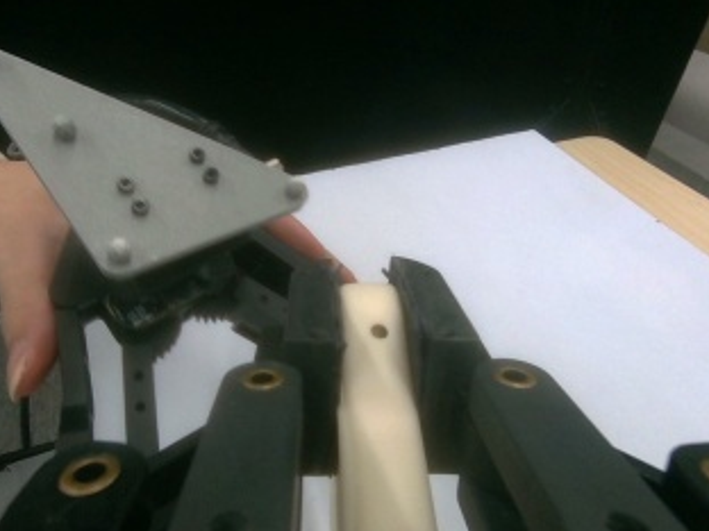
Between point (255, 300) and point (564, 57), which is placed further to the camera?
point (564, 57)

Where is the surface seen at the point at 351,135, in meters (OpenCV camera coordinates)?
(-0.010, -0.275, 1.043)

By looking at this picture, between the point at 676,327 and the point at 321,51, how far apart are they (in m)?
0.742

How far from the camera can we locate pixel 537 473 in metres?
0.054

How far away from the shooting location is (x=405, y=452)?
7.2cm

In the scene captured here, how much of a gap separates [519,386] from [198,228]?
10.2 centimetres

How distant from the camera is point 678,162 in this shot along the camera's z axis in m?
1.824

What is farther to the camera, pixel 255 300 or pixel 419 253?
pixel 419 253

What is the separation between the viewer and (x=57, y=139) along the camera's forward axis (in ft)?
0.416

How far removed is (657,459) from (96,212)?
0.313 meters

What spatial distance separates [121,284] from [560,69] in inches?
58.57

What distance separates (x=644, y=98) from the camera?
52.43 inches

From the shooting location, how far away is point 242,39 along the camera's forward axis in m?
0.786

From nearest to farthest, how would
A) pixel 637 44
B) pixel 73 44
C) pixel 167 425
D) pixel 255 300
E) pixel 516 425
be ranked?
pixel 516 425
pixel 255 300
pixel 167 425
pixel 73 44
pixel 637 44

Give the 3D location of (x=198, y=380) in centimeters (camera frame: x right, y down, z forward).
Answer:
(-10.7, 7.9, 33.1)

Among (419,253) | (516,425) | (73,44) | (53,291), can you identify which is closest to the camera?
(516,425)

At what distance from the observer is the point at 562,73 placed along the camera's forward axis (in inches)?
55.40

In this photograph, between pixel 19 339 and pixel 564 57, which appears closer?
pixel 19 339

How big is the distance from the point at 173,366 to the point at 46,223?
192 millimetres

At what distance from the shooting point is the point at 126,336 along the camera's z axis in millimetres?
163

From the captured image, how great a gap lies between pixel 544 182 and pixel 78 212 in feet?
1.550

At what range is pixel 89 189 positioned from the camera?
130 millimetres

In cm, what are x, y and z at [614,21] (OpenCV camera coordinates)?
(67.4, -63.7, 133.2)
